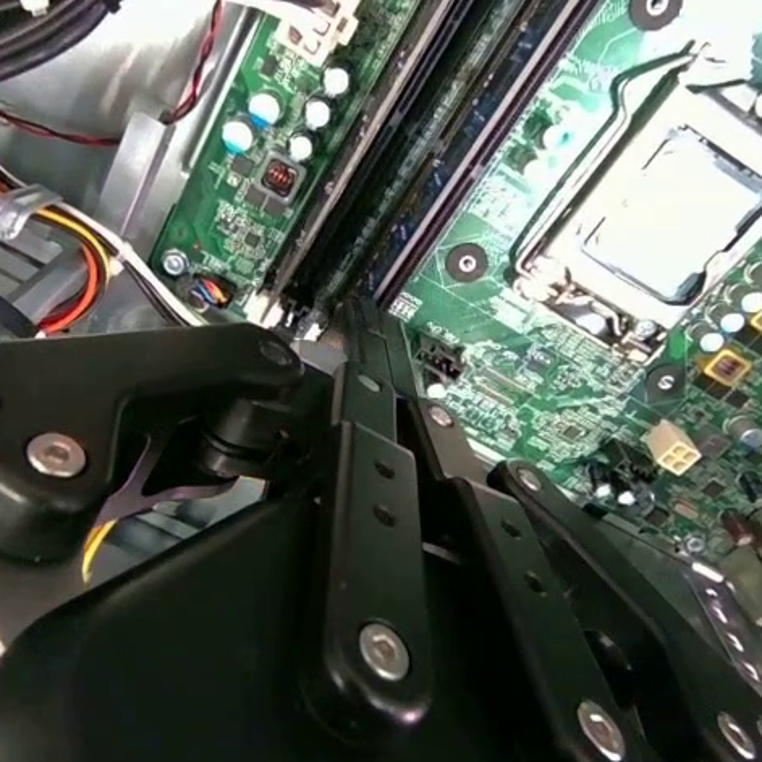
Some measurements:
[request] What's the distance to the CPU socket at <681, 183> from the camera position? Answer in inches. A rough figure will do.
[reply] It's 6 inches away.
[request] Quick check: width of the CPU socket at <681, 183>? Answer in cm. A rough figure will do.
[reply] Probably around 5 centimeters.
